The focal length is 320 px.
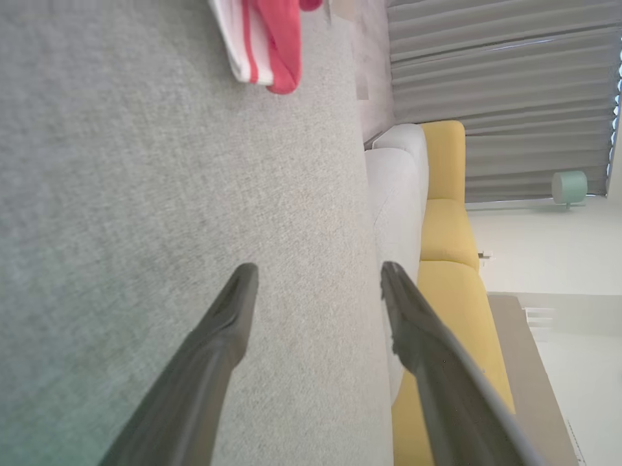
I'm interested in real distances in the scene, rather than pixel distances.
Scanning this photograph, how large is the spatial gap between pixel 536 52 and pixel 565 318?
2.54 metres

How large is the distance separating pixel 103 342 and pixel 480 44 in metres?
3.86

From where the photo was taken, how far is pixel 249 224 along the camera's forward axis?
14.6cm

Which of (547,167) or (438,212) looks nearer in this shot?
(438,212)

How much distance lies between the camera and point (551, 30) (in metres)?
2.80

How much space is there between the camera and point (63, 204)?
0.08 metres

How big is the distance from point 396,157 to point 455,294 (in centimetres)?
65.3

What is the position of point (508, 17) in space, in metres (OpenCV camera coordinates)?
(1.819, -1.999, 2.876)

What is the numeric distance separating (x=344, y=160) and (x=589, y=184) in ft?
13.28

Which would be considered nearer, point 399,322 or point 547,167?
point 399,322

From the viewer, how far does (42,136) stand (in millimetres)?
77

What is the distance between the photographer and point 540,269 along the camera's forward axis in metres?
2.02

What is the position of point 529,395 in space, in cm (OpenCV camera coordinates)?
(85.9, 63.8, 117.2)

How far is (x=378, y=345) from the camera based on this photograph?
37.5 cm

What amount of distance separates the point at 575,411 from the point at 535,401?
1.458 ft

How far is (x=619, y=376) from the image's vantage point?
1.47m

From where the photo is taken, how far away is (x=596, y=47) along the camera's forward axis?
273.4 cm

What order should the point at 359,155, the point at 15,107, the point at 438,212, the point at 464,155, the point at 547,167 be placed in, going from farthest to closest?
the point at 547,167 → the point at 464,155 → the point at 438,212 → the point at 359,155 → the point at 15,107

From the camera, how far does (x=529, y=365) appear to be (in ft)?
4.29

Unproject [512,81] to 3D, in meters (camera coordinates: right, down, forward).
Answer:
(1.953, -1.479, 3.038)

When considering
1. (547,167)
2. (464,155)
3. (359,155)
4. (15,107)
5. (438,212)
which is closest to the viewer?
(15,107)

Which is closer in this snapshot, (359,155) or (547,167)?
(359,155)

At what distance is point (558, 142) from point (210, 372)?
13.234 ft
